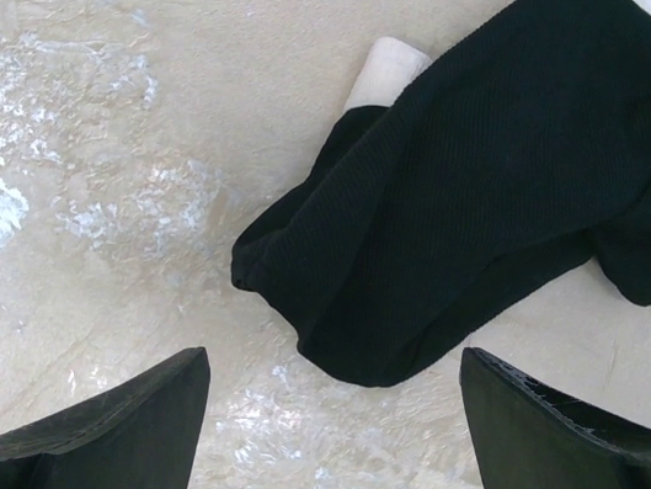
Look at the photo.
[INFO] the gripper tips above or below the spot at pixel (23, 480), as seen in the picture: above
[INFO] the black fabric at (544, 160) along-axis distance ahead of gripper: 0.093 meters
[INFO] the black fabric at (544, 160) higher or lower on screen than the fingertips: higher
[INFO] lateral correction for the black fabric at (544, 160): right
